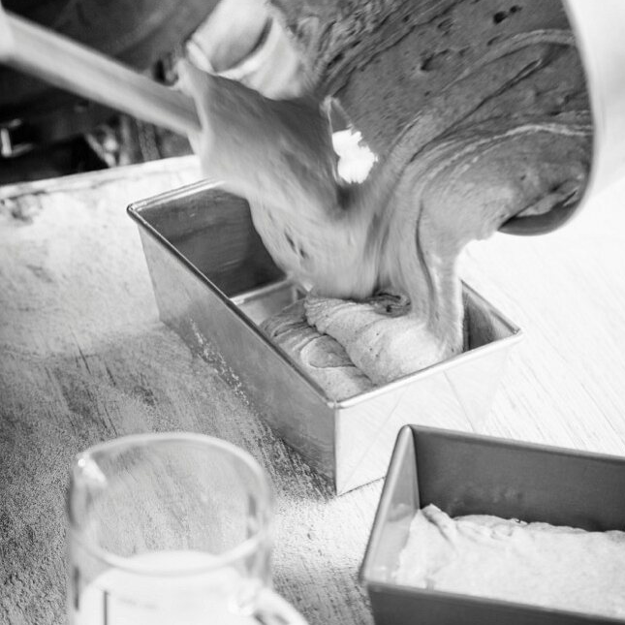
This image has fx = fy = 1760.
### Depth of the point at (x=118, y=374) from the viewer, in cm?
Its depth is about 103 cm.

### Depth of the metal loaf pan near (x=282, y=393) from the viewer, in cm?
Its depth is about 96 cm.

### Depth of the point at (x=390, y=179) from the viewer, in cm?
Its depth is about 101 cm.

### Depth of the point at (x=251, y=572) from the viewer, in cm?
Its depth is about 73 cm.

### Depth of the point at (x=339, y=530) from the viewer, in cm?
Its depth is about 92 cm.

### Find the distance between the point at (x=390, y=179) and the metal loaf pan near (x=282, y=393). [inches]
Somewhere around 6 in.

